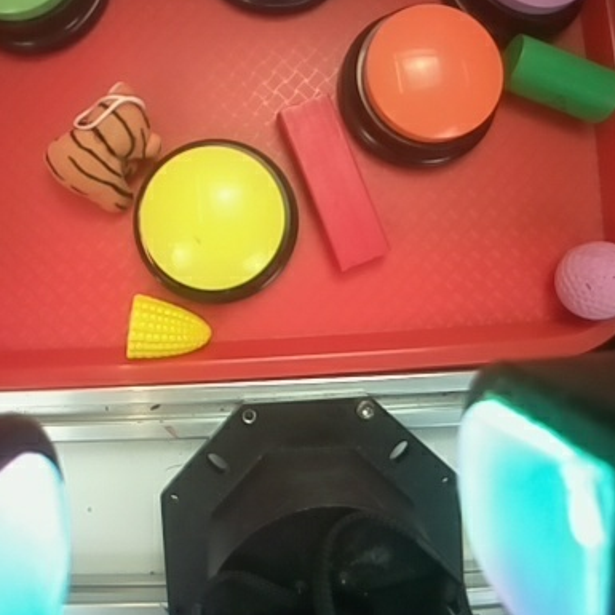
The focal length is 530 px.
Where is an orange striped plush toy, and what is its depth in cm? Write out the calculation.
Pixel: (101, 150)
Edges: (74, 190), (147, 117)
Span in the image = sqrt((147 - 74)**2 + (190 - 117)**2) = 103 px
True span ~ 5.2 cm
Distance = focal length * true span / span in the image = 530 * 5.2 / 103 = 26.8 cm
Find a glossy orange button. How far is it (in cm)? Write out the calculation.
Pixel: (428, 75)
Edges: (357, 73), (503, 73)
Span in the image = 503 - 357 = 146 px
True span ~ 7.5 cm
Distance = focal length * true span / span in the image = 530 * 7.5 / 146 = 27.2 cm
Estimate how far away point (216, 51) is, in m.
0.293
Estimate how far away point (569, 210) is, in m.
0.291
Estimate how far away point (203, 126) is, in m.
0.290
